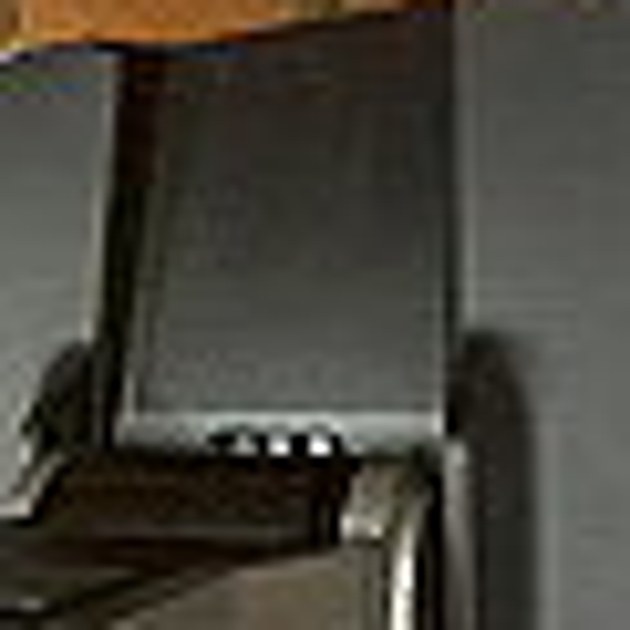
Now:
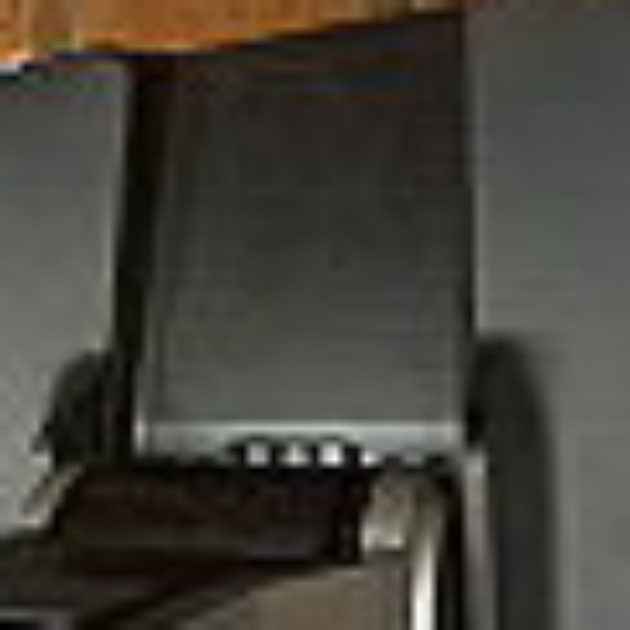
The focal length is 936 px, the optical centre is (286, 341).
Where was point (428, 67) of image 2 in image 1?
[416, 58]
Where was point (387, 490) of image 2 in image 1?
[366, 481]
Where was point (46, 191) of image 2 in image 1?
[35, 180]
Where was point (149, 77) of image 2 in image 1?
[139, 67]
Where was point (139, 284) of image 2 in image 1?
[127, 274]
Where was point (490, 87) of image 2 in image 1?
[478, 81]
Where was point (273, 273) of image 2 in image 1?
[261, 265]
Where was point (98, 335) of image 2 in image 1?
[87, 325]
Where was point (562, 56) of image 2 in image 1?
[550, 51]
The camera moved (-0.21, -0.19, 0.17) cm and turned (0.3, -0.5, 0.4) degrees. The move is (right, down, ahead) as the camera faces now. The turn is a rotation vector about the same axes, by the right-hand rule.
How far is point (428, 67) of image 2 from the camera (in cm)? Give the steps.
Same point in image 1: (416, 58)
Lens distortion: small
Without the rotation = (416, 58) rotated by (-0.3, 0.5, -0.4) degrees = (422, 62)
Parallax in x = 422 − 428 = -6 px, too small to triangulate
Depth ≈ 48.9 cm
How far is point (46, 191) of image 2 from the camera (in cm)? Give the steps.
Same point in image 1: (35, 180)
Lens distortion: small
Without the rotation = (35, 180) rotated by (-0.3, 0.5, -0.4) degrees = (43, 187)
Parallax in y = 187 − 191 = -4 px, too small to triangulate
Depth ≈ 51.4 cm
